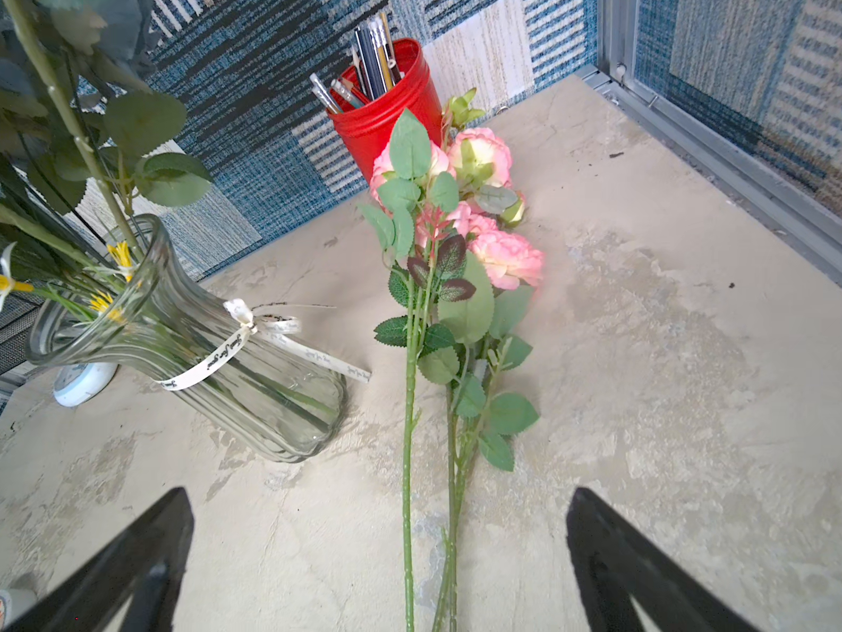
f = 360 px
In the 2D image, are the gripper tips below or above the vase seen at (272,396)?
below
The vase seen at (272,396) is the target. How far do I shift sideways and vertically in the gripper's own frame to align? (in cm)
10 centimetres to the left / 10 centimetres down
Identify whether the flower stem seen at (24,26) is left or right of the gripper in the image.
left
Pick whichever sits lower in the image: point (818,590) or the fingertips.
point (818,590)
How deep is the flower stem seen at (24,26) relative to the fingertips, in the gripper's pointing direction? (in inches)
4 inches
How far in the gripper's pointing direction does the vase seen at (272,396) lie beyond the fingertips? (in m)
0.17 metres
